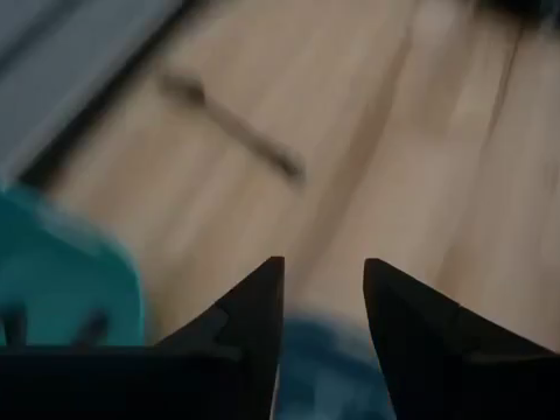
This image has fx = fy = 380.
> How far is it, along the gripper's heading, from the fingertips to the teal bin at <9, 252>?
18.8 cm
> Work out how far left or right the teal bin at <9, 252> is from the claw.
25.3 cm left
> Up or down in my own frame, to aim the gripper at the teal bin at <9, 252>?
down
